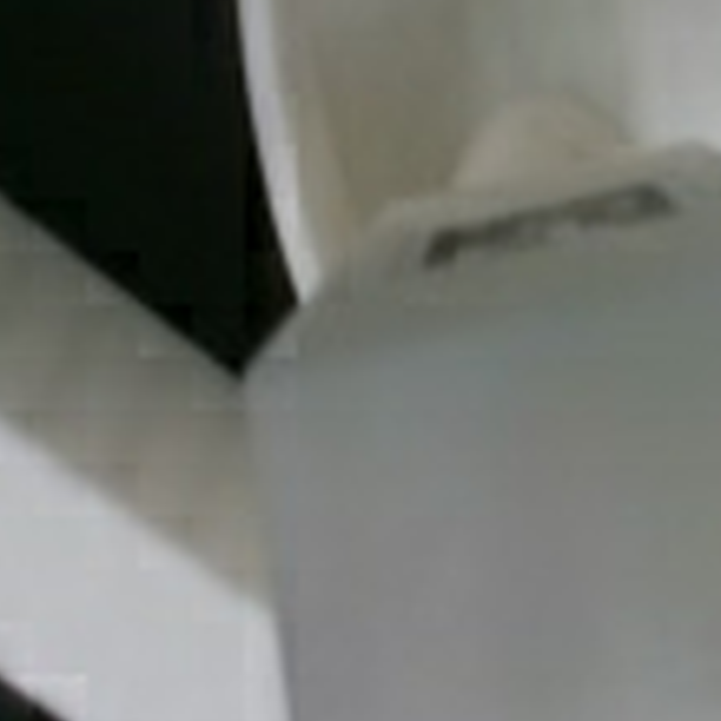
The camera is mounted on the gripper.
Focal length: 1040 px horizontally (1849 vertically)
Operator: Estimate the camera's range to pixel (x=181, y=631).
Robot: 14.2cm.
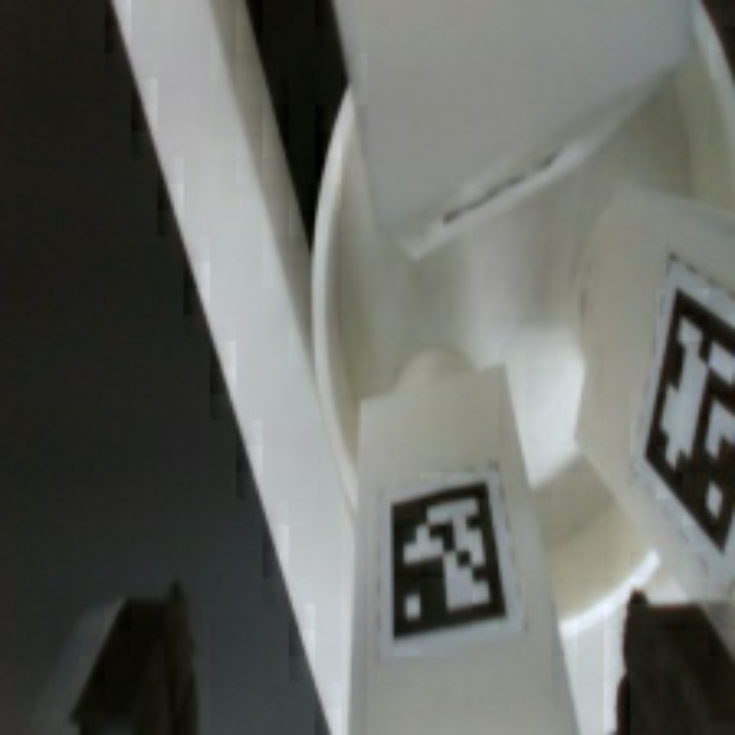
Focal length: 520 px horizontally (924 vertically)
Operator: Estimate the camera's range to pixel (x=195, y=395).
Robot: 16.5cm.
